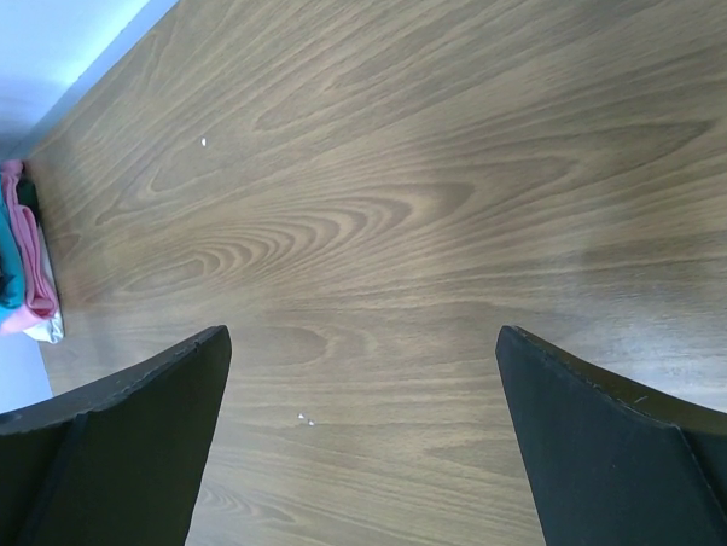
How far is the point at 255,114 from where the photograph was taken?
0.31m

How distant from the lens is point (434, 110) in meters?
0.22

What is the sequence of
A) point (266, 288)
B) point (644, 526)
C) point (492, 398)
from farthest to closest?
point (266, 288)
point (492, 398)
point (644, 526)

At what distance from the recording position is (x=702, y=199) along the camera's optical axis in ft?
0.52

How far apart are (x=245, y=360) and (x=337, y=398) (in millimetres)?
99

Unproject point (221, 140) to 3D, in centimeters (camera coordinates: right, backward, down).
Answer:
(-10.2, -34.1, -9.5)

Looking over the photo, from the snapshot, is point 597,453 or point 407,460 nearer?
point 597,453

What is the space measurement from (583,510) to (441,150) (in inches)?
6.63

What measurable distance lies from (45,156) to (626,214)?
0.67m

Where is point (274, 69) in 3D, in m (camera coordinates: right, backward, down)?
(-0.055, -0.293, -0.126)

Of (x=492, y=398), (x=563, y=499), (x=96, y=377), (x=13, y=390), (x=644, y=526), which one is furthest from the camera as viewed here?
(x=13, y=390)

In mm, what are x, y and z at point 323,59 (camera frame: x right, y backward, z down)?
(-23, -265, -119)

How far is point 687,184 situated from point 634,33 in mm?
56

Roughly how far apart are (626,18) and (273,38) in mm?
200

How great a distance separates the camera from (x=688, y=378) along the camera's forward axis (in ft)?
0.55

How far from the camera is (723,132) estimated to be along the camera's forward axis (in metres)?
0.15

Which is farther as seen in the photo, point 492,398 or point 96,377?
point 96,377

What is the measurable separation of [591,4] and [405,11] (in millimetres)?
87

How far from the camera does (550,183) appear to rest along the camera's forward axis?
0.19 m

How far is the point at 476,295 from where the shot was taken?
0.22 meters

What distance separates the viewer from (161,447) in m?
0.10

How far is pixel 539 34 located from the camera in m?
0.19

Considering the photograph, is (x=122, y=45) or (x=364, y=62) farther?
(x=122, y=45)
